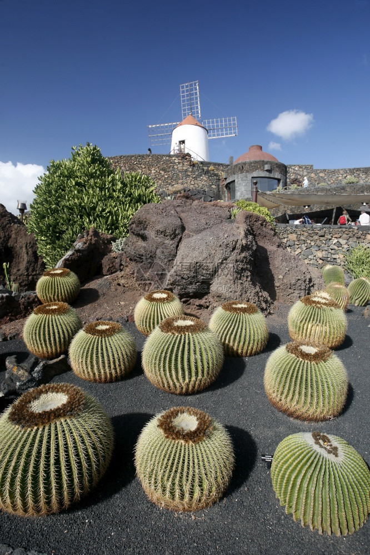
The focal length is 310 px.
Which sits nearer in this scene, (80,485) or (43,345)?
(80,485)

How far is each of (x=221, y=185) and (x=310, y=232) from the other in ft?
43.9

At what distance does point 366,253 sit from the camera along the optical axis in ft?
37.4

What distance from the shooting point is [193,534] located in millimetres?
2178

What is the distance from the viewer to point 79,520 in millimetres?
2293

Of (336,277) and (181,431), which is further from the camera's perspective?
(336,277)

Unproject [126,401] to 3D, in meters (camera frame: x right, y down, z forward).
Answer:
(-0.70, 1.49, 3.75)

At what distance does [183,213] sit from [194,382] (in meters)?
4.54

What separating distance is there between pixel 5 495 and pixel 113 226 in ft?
25.3

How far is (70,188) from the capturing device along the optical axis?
9.02m

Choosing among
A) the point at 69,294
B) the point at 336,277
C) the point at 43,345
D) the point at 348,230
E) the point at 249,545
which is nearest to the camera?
the point at 249,545

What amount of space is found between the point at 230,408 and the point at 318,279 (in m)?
5.18

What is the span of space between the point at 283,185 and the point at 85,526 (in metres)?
25.4

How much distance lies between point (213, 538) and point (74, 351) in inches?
104

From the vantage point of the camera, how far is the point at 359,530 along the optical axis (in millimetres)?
2178

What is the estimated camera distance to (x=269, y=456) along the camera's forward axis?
8.85ft

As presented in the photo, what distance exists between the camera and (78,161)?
9547 millimetres

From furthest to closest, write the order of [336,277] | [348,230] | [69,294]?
[348,230] > [336,277] > [69,294]

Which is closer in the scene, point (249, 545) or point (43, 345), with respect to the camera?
point (249, 545)

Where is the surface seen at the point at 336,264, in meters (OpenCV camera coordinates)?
(6.25, -0.54, 12.86)

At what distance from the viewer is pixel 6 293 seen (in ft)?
21.7

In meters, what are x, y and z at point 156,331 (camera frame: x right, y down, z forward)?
(-0.36, 0.68, 3.90)

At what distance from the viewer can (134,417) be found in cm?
346
